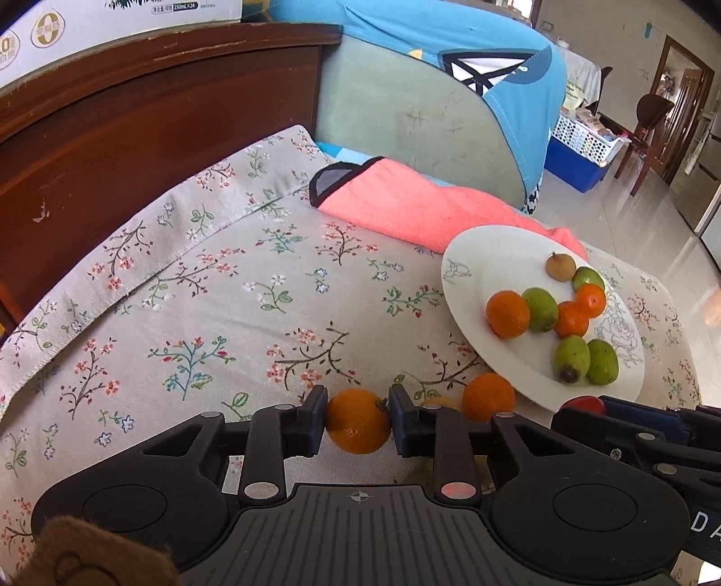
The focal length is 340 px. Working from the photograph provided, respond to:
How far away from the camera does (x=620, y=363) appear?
0.216m

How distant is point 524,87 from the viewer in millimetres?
289

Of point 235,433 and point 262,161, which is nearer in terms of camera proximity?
point 235,433

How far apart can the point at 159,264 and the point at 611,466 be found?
285 mm

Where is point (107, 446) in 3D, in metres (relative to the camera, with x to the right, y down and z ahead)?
(-0.142, 0.075, 0.138)

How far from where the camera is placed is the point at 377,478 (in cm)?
15.6

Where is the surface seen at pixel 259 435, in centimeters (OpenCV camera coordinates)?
(-2.8, 3.3, 8.4)

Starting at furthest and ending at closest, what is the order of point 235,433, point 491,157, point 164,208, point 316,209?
point 491,157 → point 316,209 → point 164,208 → point 235,433

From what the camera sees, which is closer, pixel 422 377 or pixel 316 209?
pixel 422 377

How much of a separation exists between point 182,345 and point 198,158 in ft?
0.616

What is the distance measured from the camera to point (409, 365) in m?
0.203

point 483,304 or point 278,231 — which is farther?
point 278,231

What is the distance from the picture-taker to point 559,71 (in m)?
0.264

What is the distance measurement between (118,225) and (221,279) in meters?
0.109

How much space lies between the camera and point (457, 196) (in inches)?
12.57

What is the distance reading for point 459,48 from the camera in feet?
0.952

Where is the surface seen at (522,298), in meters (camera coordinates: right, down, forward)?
(0.109, -0.009, 0.210)

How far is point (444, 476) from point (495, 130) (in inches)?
15.85

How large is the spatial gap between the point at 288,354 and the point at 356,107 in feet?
1.214

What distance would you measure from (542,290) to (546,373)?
0.063 meters

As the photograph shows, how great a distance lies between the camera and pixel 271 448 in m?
0.077

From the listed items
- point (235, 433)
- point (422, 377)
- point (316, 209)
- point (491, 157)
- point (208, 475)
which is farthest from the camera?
point (491, 157)

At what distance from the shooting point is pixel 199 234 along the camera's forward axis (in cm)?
26.1
